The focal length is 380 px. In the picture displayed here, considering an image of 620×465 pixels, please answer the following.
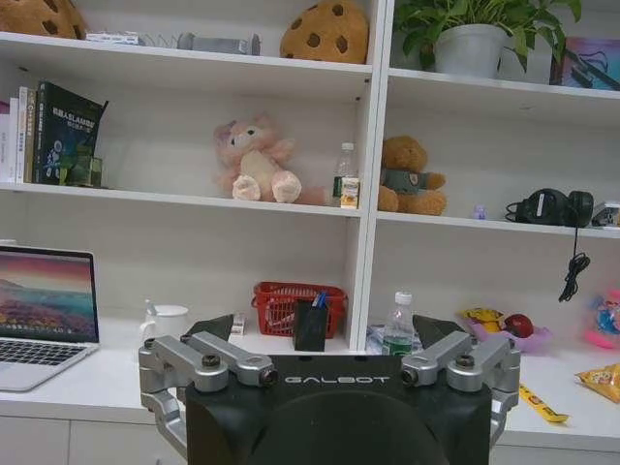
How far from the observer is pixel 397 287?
1.174 m

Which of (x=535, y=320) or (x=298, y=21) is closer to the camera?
(x=298, y=21)

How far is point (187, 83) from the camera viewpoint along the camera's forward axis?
1062 millimetres

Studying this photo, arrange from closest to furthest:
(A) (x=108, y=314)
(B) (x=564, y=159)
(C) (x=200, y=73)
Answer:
(C) (x=200, y=73) < (A) (x=108, y=314) < (B) (x=564, y=159)

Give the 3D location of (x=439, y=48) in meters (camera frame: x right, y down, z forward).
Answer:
(0.344, -0.485, 0.975)

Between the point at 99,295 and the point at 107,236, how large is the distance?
7.12 inches

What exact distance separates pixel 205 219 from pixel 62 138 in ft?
1.412

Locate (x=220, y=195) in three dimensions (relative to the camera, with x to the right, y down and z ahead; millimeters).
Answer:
(-259, -123, 1139)

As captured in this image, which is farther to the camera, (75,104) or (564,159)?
(564,159)

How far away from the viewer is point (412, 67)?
1.087m

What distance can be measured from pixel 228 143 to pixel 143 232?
37.3cm

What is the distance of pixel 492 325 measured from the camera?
107.4cm

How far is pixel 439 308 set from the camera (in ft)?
3.886

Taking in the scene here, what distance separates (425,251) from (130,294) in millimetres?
914

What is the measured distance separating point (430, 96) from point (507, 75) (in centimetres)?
27.6

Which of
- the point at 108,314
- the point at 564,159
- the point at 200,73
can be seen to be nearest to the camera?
the point at 200,73

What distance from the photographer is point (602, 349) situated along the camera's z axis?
1113mm

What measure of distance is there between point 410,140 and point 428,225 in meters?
0.268

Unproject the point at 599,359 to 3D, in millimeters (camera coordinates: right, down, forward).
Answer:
(782, 332, 1006)

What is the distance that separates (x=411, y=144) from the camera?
1.063 metres

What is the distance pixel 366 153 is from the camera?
0.917 metres

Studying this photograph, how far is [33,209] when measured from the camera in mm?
1125
